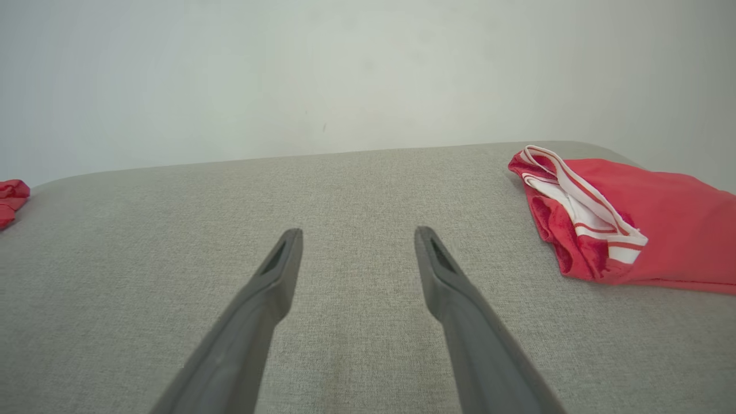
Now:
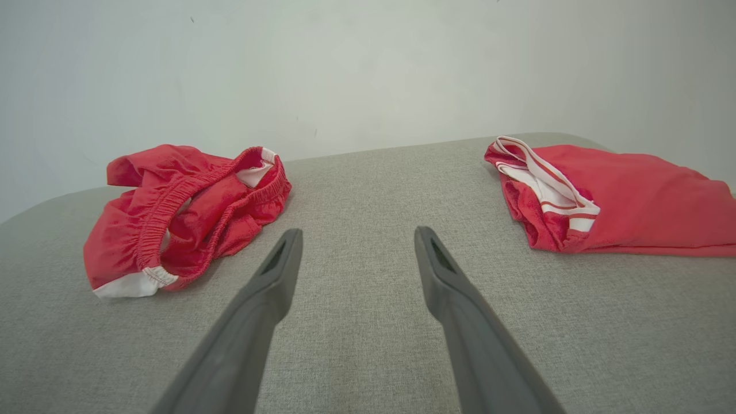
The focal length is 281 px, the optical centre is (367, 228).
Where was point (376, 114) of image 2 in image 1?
[390, 111]
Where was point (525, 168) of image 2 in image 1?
[555, 182]
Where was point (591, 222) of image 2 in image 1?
[636, 253]
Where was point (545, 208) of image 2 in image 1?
[579, 230]
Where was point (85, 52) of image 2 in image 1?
[91, 31]
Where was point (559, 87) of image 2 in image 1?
[584, 94]
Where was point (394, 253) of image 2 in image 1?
[410, 271]
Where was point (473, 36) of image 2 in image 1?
[498, 34]
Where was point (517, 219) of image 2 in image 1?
[547, 240]
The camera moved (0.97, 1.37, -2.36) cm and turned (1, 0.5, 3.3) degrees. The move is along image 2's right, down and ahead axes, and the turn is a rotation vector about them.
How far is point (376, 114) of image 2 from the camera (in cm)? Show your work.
Match in image 1: (390, 111)
Lens distortion: small
Corrected for the turn = (390, 111) rotated by (-1, -0.5, -3.3) degrees = (381, 116)
Shift in x = 381 - 376 = 5 px, too small to triangulate
Depth ≈ 60.7 cm
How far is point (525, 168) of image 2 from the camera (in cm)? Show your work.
Match in image 1: (555, 182)
Lens distortion: small
Corrected for the turn = (555, 182) rotated by (-1, -0.5, -3.3) degrees = (548, 177)
Shift in x = 548 - 525 = 23 px
Pixels from centre = 548 - 367 = 181 px
Depth = (focal length * move right - pixels from centre * move ahead) / shift = (281 * 0.97 - 181 * (-2.36)) / 23 = (272.57 - (-427.16)) / 23 = 699.73 / 23 = 30.4 cm
